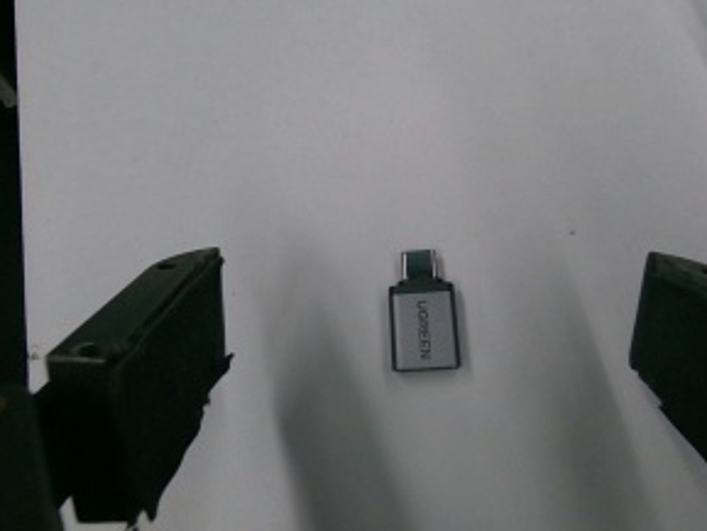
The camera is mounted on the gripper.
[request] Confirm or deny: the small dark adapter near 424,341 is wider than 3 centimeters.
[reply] no
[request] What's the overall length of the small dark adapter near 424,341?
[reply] about 2.6 centimeters
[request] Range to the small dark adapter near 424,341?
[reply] about 11.2 centimeters
